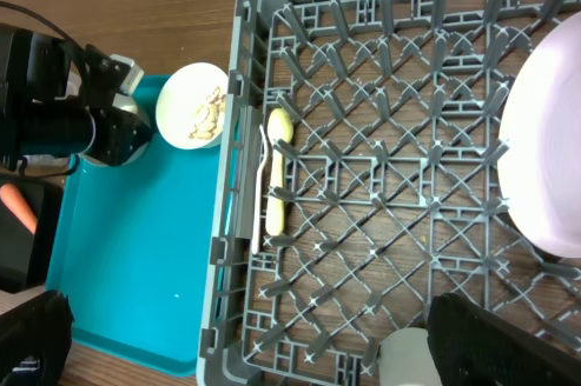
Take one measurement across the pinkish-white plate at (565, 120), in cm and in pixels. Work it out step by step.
Real size ≈ 18.1 cm
Edge pixels: (563, 22), (563, 255)
Apparent size = 255 - 22 = 233 px
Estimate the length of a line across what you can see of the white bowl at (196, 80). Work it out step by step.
Real size ≈ 12.5 cm
Edge pixels: (185, 149), (196, 63)
Apparent size = sqrt((196 - 185)^2 + (149 - 63)^2) = 87 px
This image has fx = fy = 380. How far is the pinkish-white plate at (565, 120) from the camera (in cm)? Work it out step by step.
Distance from the camera = focal length * real size / apparent size = 380 * 18.1 / 233 = 29.5 cm
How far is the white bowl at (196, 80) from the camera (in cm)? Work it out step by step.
Distance from the camera = focal length * real size / apparent size = 380 * 12.5 / 87 = 54.6 cm
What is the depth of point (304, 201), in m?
0.47
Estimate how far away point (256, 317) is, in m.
0.46
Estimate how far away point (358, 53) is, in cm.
46.0
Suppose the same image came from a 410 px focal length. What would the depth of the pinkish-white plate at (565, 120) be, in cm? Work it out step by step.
Distance from the camera = focal length * real size / apparent size = 410 * 18.1 / 233 = 31.8 cm
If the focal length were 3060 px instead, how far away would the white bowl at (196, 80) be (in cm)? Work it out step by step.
Distance from the camera = focal length * real size / apparent size = 3060 * 12.5 / 87 = 439.7 cm
